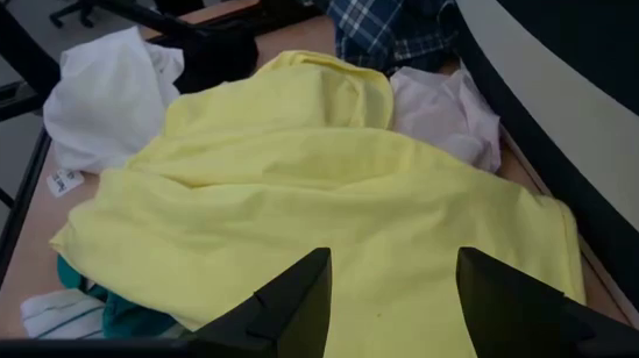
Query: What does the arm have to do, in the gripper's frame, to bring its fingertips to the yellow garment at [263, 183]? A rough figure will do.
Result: Move the gripper 3in to the left, 1in down and 6in forward.
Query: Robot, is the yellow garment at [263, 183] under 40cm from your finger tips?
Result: yes
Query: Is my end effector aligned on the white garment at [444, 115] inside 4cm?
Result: no
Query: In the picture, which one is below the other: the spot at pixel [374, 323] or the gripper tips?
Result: The spot at pixel [374, 323] appears below the gripper tips in the picture.
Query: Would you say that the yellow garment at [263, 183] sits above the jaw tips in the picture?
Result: Yes.
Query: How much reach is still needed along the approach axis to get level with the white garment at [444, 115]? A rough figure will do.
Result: About 10in along the axis.
